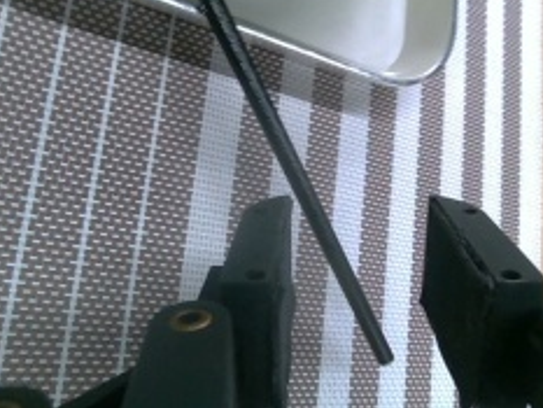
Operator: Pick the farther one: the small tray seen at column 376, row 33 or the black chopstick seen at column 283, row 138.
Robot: the small tray
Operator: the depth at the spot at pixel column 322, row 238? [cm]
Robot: 12.9cm
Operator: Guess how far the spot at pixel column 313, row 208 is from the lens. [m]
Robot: 0.128m
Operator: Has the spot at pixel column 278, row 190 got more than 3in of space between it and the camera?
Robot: yes
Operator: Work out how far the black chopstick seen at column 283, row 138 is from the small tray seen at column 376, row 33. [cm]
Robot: 7.1cm
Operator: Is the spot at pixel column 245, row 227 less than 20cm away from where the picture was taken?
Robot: yes
